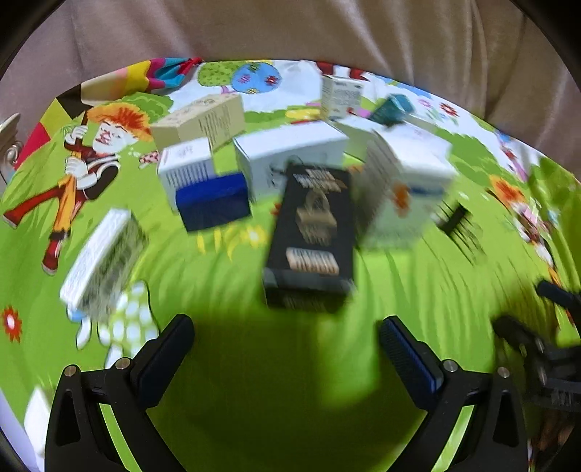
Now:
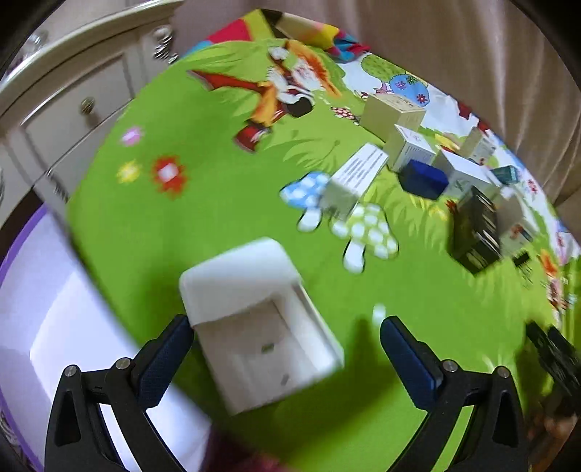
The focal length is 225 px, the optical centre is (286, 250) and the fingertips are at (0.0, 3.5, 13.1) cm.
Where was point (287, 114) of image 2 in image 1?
[86, 201]
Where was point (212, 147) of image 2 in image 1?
[29, 282]
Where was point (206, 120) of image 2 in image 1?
[21, 259]
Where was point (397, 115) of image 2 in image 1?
[175, 132]
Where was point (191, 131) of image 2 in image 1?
[14, 276]
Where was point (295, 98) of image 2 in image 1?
[97, 175]
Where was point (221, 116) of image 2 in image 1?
[31, 246]
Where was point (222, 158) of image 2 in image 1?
[36, 290]
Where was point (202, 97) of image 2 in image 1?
[14, 238]
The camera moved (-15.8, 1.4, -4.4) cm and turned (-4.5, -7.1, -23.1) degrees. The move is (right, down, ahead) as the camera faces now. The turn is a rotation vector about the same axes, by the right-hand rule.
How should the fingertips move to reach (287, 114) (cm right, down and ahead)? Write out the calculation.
Match in image 1: (86, 201)
Lens distortion: too large to triangulate
Depth ≈ 22.8 cm
Right of the camera ≈ 0.1 cm
Down from the camera ≈ -16.0 cm
From the fingertips = (right, down, depth) - fingertips = (0.1, -16.0, 22.8) - (0.0, 3.5, 13.1) = (0.1, -19.5, 9.7) cm
If I closed now, would that point be between the fingertips? no
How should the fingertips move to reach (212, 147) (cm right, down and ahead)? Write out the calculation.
Match in image 1: (29, 282)
Lens distortion: too large to triangulate
Depth ≈ 16.9 cm
Right of the camera ≈ -6.3 cm
Down from the camera ≈ -8.7 cm
From the fingertips = (right, down, depth) - fingertips = (-6.3, -8.7, 16.9) - (0.0, 3.5, 13.1) = (-6.3, -12.2, 3.8) cm
If I closed now, would that point be between the fingertips? no
